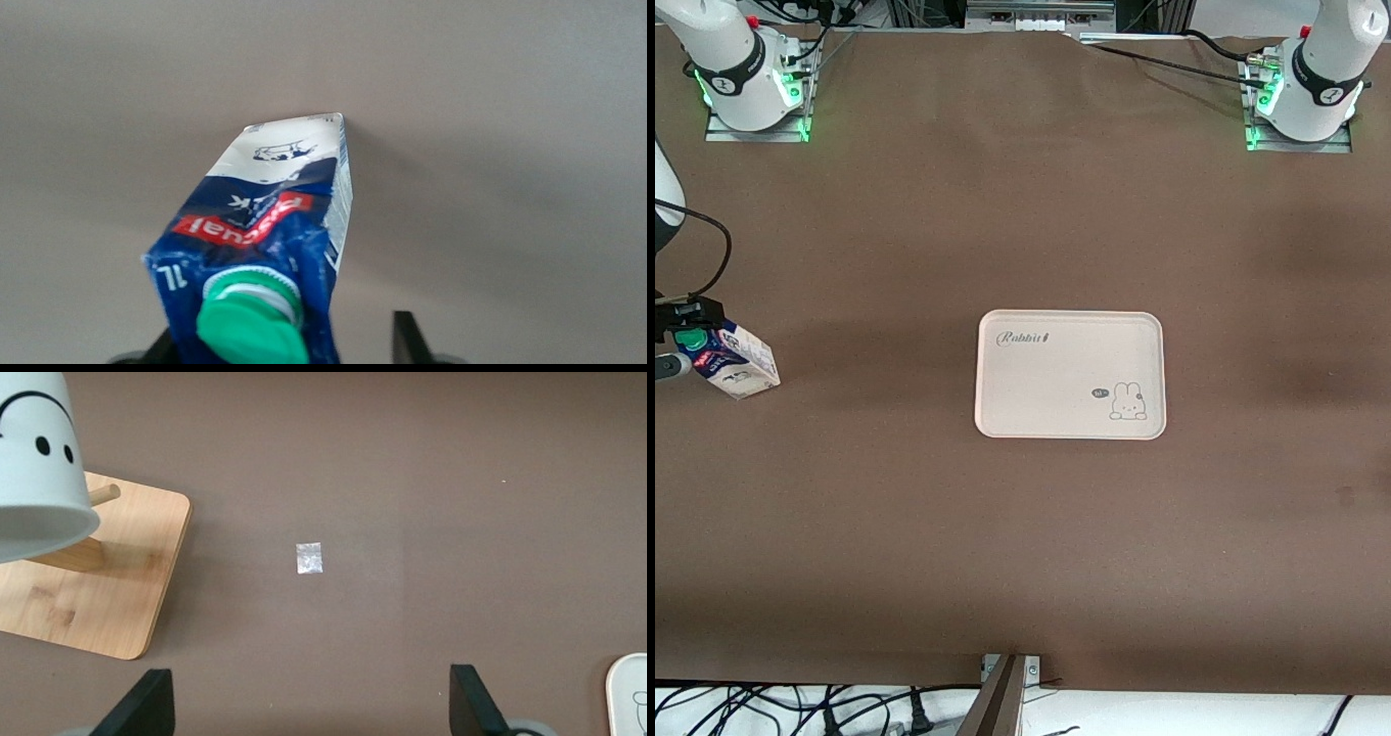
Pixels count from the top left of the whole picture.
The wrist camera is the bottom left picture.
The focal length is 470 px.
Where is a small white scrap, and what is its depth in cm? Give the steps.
Location: (309, 558)
Opposite edges: (307, 542), (310, 572)
Apparent size = √((310 − 307)² + (572 − 542)²) = 30 px
Physical size ≈ 3.0 cm
Depth = focal length × physical size / apparent size = 470 × 3.0 / 30 = 47.0 cm
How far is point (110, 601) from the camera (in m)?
0.434
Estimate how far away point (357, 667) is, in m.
0.434
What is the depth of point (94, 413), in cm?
49.0
